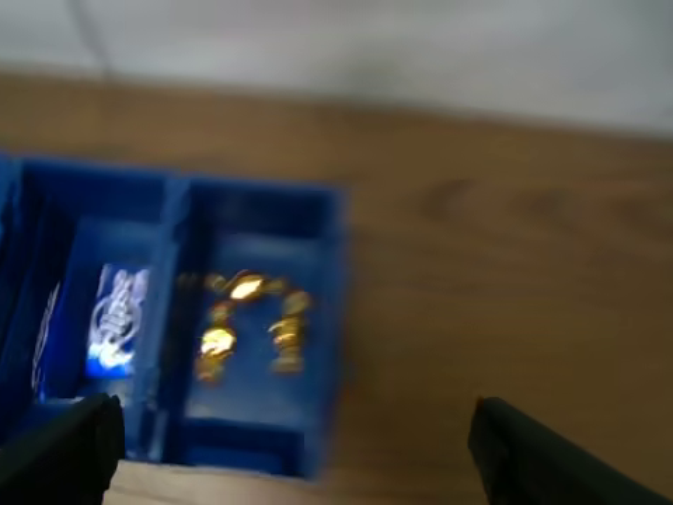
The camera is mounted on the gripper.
Operator: depth of point [635, 477] relative to point [143, 379], how much more
Robot: ~10.1 cm
Operator: Which is farther from the spot the photo was taken from, point [511, 28] or point [481, 215]?
Robot: point [481, 215]
Operator: From this vantage point, how far off is point [387, 226]?
Robot: ~36.8 cm
Operator: Does point [306, 132] lie beyond 19 cm of the camera?
Robot: yep
Operator: Depth to point [219, 190], please.
Robot: ~27.6 cm
